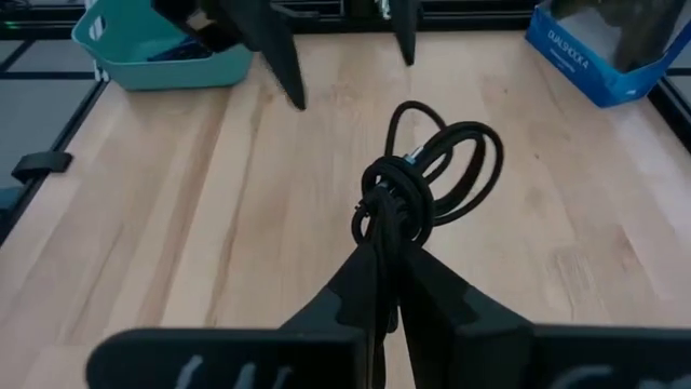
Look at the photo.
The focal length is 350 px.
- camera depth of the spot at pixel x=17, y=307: 12 inches
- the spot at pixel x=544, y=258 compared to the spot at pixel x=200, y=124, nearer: The spot at pixel x=544, y=258
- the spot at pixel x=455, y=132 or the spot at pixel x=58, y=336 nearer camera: The spot at pixel x=455, y=132
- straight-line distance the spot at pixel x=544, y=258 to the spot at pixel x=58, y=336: 16 inches
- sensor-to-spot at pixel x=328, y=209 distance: 13 inches
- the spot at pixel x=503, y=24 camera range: 20 inches
